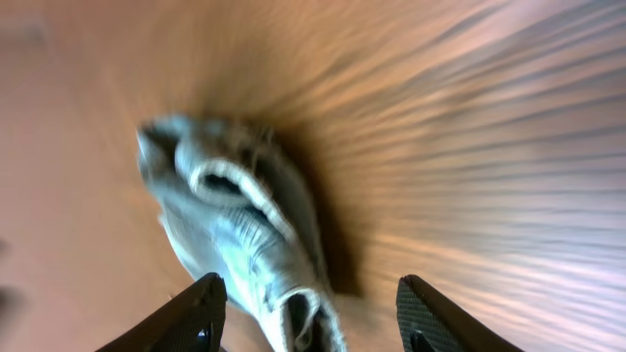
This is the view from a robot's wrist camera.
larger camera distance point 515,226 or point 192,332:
point 515,226
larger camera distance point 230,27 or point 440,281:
point 230,27
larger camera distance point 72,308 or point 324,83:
point 72,308
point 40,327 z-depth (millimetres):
769
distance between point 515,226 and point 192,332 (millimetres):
155
